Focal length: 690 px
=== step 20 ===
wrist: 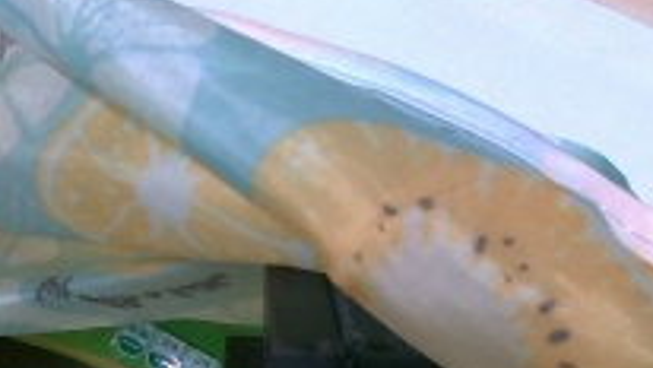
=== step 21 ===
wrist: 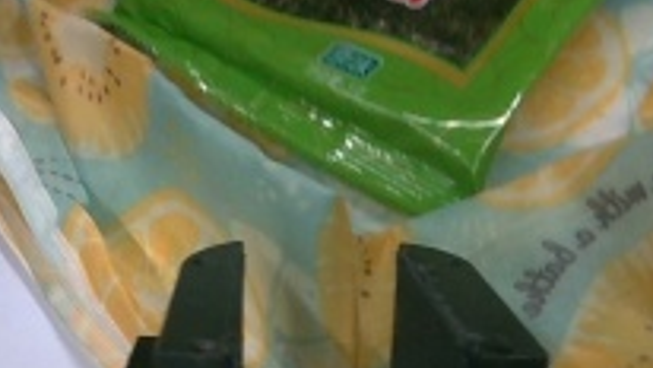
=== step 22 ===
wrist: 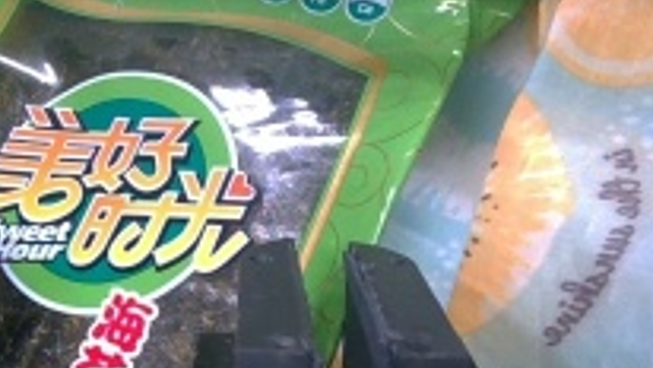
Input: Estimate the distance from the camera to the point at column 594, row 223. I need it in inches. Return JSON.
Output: {"result_in": 4.2}
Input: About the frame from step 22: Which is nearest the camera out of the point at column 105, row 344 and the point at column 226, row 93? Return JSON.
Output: {"result": "point at column 105, row 344"}
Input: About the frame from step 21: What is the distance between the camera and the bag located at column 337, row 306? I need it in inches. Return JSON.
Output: {"result_in": 4.3}
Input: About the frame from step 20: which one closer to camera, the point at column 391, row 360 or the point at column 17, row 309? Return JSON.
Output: {"result": "point at column 391, row 360"}
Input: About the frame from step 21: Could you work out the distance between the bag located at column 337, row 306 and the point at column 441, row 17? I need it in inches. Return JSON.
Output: {"result_in": 3.0}
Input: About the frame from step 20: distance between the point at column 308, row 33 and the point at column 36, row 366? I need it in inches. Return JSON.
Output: {"result_in": 6.5}
